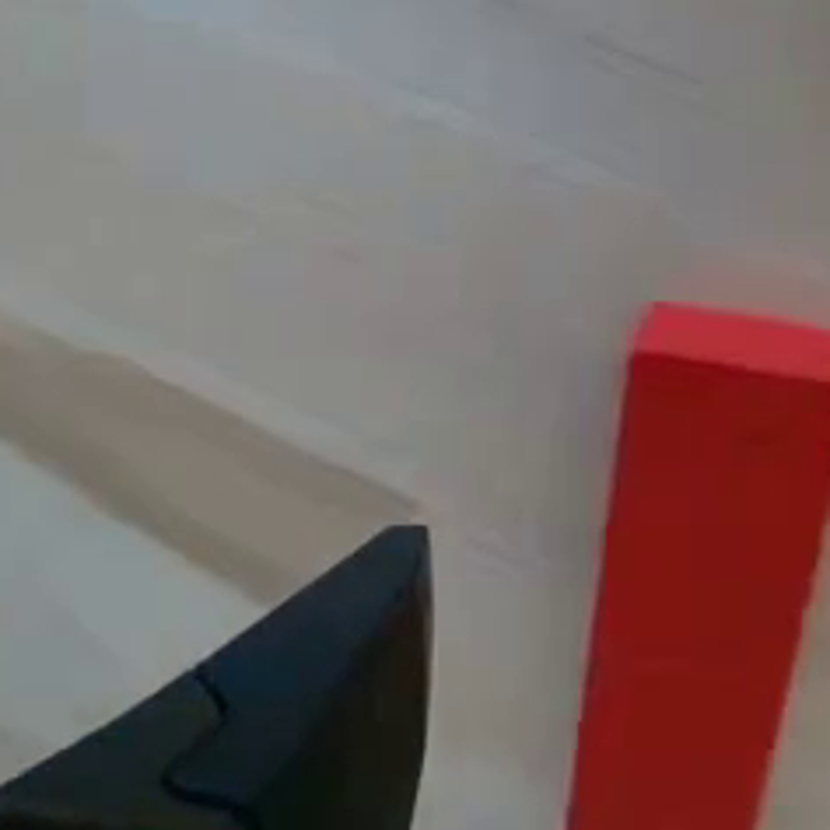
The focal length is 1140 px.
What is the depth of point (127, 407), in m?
0.16
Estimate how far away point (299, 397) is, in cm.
15.4
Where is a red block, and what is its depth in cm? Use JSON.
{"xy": [712, 586], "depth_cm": 13.1}
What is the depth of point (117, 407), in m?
0.16
